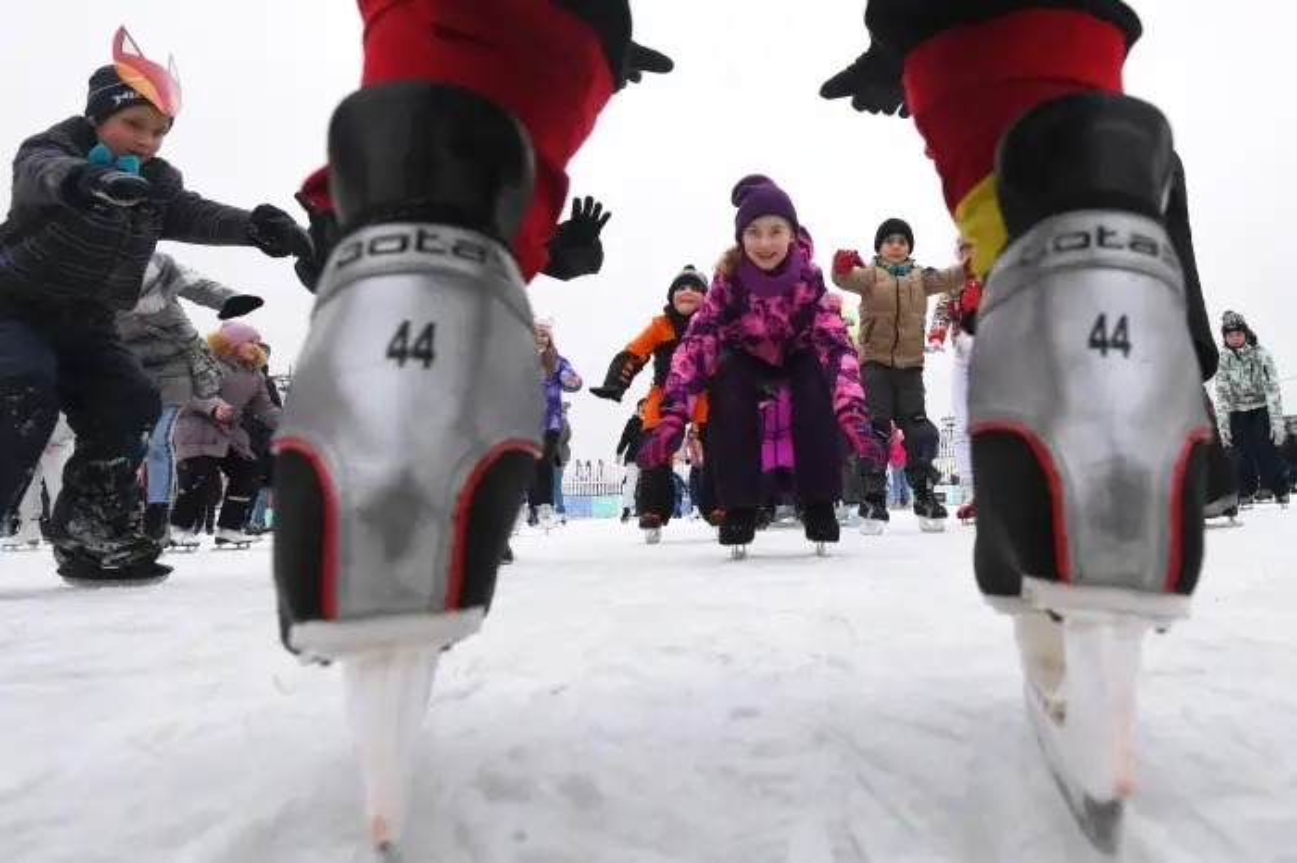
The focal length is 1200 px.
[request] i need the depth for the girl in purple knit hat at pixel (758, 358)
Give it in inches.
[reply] 126.8 inches from the camera.
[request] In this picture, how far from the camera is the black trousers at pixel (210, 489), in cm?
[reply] Approximately 441.7 centimetres.
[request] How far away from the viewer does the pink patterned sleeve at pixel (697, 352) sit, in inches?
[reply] That's 127.5 inches.
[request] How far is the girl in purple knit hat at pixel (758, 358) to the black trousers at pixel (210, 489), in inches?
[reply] Looks like 90.1 inches.
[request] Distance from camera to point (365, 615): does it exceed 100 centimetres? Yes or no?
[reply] No.
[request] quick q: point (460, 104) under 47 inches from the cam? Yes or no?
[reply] Yes.
